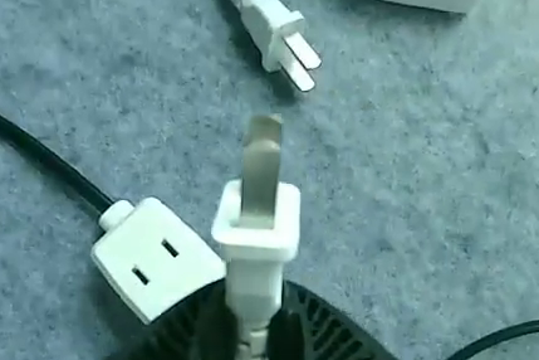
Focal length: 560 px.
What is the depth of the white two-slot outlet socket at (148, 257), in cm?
16.7
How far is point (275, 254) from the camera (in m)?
0.097
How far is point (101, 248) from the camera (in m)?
0.176
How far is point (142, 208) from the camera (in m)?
0.179
